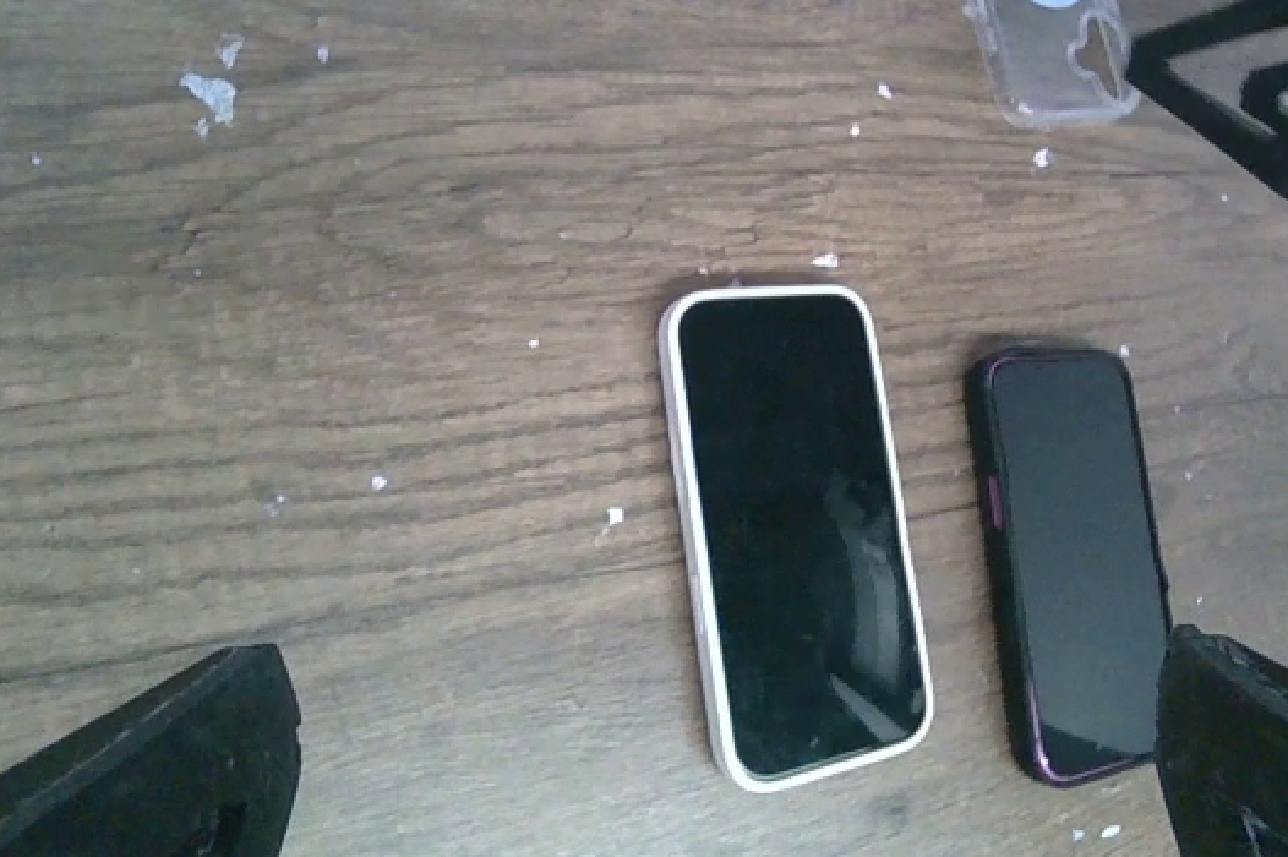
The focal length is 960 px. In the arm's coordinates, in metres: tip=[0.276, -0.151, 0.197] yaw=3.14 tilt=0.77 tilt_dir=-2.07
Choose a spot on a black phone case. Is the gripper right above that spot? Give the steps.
Black phone case: at (980, 383)
Spot straight below the gripper: (439, 617)
Offset right in the image ~ 0.184 m
Offset up in the image ~ 0.076 m
Image right, in the arm's axes = (cos(yaw), sin(yaw)) = (cos(3.14), sin(3.14)) = (-1.000, 0.002)
Image up, in the arm's axes = (-sin(yaw), cos(yaw)) = (-0.002, -1.000)
Move = offset right * image right + offset up * image up = 0.184 * (-1.000, 0.002) + 0.076 * (-0.002, -1.000) = (-0.184, -0.076) m
New position = tip + move = (0.276, -0.151) + (-0.184, -0.076) = (0.092, -0.227) m
Distance to move = sqrt((-0.184)**2 + (-0.076)**2) = 0.199 m
Lined up (within 0.02 m)? 0.199 >= 0.02, so no
